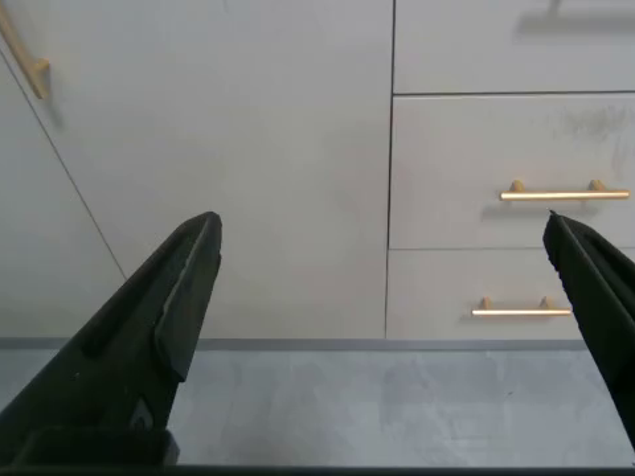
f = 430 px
depth check: the brass drawer handle located at (565, 195) vs point (581, 25), which is farther brass drawer handle located at (565, 195)
depth check: the drawer fronts located at (529, 146) vs point (594, 32), which is farther drawer fronts located at (529, 146)
depth check: point (519, 250) vs point (408, 60), which is farther point (519, 250)
depth check: point (533, 150) vs point (353, 237), which is farther point (353, 237)
what depth is point (312, 440) at
Report lengths in mm. Leave out the unit. 701
Find the real distance, not the image one, between the brass drawer handle located at (565, 195) and the drawer fronts located at (529, 146). Report lengths in mm. Leave out the unit. 97
how far away is point (408, 60) from point (581, 25)
Report lengths in mm. Leave out the unit. 184
